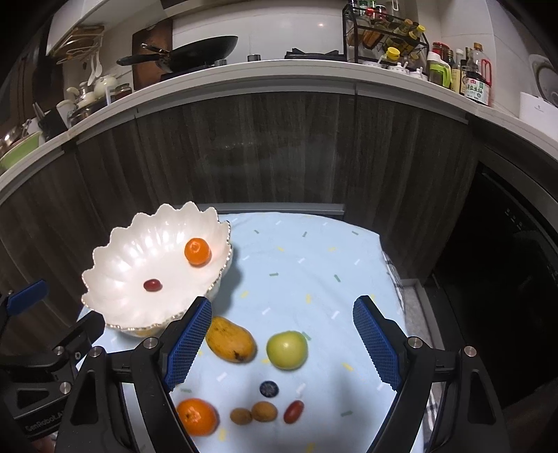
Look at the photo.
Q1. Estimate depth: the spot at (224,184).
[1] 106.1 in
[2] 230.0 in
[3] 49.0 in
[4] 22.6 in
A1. [4]

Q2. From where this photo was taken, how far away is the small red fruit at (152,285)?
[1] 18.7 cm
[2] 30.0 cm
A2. [2]

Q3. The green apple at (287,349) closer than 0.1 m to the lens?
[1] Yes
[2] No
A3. [2]

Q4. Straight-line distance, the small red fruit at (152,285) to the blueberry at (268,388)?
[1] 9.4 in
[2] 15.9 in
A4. [1]

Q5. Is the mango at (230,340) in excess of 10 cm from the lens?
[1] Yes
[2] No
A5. [1]

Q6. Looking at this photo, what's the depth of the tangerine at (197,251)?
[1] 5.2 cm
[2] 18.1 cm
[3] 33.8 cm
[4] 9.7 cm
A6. [3]

